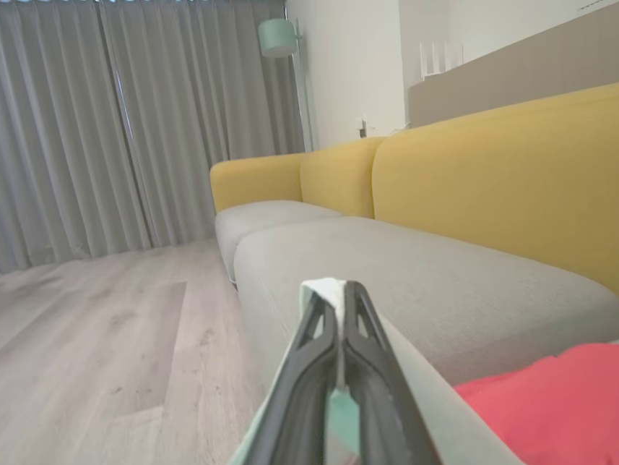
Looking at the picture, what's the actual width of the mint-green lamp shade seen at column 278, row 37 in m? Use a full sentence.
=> The mint-green lamp shade seen at column 278, row 37 has a width of 0.31 m.
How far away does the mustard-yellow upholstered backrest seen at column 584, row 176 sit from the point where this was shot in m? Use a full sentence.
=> In this image, the depth of the mustard-yellow upholstered backrest seen at column 584, row 176 is roughly 0.64 m.
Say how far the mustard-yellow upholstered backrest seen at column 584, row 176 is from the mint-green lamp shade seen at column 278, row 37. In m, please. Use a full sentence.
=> A string stretched from the mustard-yellow upholstered backrest seen at column 584, row 176 to the mint-green lamp shade seen at column 278, row 37 would measure 2.74 m.
